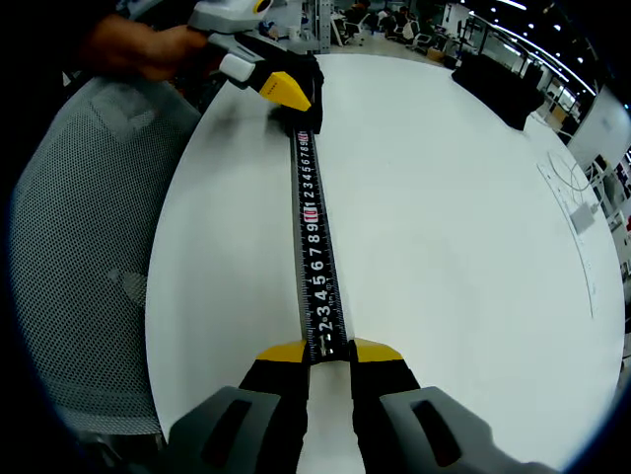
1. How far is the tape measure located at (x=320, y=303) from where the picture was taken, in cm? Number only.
12.3
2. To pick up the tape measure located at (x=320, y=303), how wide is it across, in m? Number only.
0.023
